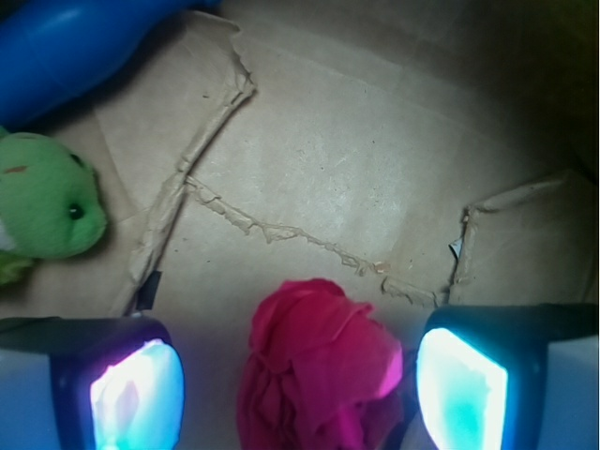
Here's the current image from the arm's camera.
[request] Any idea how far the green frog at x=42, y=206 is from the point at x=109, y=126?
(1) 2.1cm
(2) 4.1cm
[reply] (2) 4.1cm
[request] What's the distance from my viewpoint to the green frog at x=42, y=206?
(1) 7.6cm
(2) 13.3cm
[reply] (1) 7.6cm
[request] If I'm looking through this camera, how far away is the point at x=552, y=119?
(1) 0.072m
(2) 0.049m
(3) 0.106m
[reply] (3) 0.106m
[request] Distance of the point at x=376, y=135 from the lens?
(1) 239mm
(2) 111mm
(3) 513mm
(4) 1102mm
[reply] (2) 111mm
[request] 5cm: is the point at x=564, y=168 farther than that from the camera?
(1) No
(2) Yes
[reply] (2) Yes
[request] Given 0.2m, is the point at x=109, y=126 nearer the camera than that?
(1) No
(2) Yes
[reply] (2) Yes
